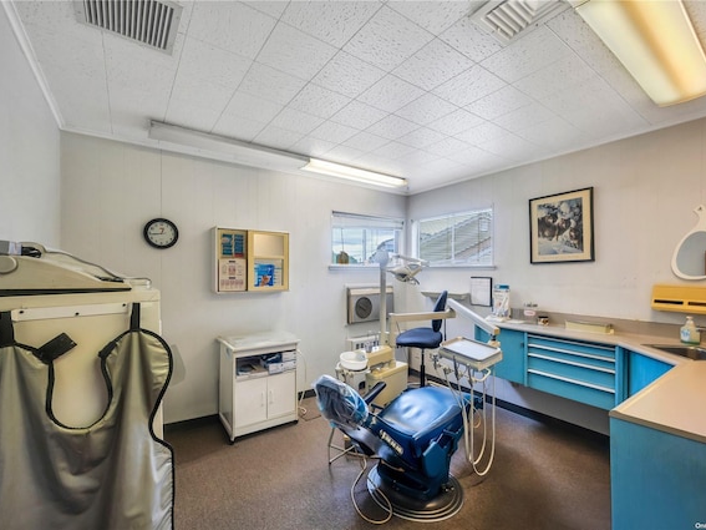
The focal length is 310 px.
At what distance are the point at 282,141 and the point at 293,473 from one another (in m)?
2.75

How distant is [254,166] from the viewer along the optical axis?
3.31 m

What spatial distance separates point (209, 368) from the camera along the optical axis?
305 cm

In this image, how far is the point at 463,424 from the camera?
219 centimetres

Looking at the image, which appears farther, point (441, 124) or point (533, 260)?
point (533, 260)

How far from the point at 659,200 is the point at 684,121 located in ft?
1.93

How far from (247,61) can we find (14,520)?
208 centimetres

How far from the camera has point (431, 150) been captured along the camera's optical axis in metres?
3.05

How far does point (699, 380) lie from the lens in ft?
5.50

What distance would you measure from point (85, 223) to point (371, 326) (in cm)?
325

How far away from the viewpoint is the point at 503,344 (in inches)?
124

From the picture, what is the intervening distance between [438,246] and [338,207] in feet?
4.95

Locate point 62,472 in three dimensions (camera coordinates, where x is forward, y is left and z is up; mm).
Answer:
(908, 875, -622)

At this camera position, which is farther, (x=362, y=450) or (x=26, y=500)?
(x=362, y=450)

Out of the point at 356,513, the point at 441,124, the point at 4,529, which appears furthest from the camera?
the point at 441,124

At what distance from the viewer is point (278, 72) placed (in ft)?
6.02

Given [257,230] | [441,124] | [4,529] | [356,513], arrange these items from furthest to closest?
1. [257,230]
2. [441,124]
3. [356,513]
4. [4,529]

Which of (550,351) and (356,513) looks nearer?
(356,513)

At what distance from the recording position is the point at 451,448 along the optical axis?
2.12 meters

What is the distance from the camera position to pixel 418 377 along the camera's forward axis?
4436 mm

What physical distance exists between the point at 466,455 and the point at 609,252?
7.10ft

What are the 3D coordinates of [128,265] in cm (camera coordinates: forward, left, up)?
(269, 199, 0)

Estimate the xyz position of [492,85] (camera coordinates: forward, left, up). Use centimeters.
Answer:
(198, -86, 111)
